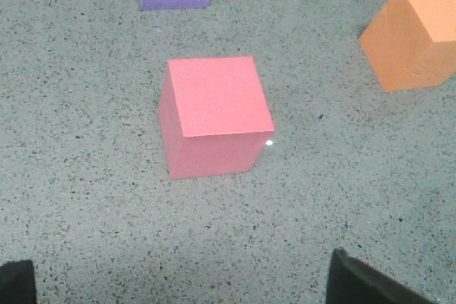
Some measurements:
If a divider is placed between the orange cube at (408, 42) and the pink foam cube at (216, 123), on which side of it in the image does the orange cube at (408, 42) end up, right or left? Answer: right
To drag a selection box from the center of the orange cube at (408, 42) to the center of the pink foam cube at (216, 123) in top-origin pixel coordinates, would the y displacement be positive or negative? Answer: positive
Which way should the gripper drift, left or right, to steer clear of the orange cube at (408, 42)? Answer: left
